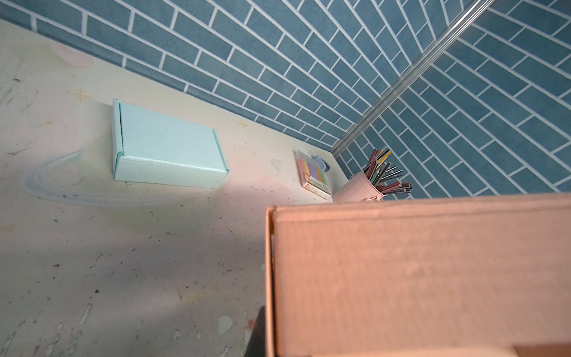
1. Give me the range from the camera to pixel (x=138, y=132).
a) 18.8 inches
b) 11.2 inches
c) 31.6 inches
b
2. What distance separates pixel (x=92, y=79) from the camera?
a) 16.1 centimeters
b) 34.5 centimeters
b
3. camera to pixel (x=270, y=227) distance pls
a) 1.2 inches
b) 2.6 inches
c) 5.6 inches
b
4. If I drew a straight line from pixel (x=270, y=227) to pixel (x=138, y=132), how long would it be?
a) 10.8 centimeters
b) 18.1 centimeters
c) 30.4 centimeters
c
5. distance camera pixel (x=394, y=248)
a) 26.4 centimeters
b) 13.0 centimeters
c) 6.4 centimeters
c
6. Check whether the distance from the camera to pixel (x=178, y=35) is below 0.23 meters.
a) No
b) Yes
a
